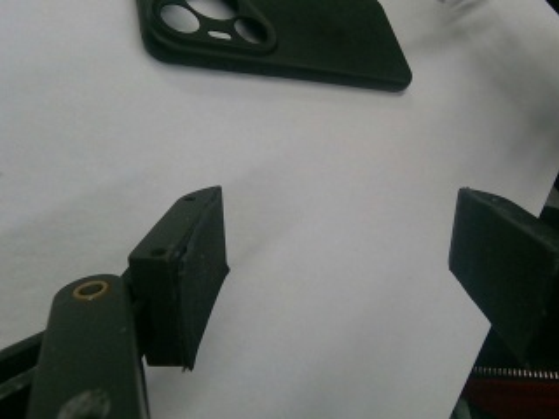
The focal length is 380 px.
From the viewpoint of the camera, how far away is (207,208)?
3.57 inches

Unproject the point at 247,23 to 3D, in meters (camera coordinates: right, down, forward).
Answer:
(-0.016, -0.096, 0.195)

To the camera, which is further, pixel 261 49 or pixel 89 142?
pixel 261 49

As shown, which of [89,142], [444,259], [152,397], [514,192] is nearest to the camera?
[152,397]

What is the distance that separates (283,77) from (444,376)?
170 mm

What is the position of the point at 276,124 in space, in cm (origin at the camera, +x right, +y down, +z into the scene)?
(-0.1, -4.2, 19.0)

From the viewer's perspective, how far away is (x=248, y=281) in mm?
152

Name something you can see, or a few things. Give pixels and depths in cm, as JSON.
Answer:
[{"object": "case", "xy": [280, 39], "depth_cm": 20.0}]

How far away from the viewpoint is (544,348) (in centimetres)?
7.2

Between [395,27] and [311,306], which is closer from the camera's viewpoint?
[311,306]

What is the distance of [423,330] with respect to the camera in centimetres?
17.8

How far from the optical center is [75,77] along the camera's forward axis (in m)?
0.156

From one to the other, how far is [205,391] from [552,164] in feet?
1.036

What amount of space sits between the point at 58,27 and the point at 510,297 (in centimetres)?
19.0

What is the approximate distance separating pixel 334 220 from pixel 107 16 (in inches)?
5.48

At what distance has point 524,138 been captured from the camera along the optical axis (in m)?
0.292

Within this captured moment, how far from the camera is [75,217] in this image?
13.6 cm

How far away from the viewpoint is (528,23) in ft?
1.272
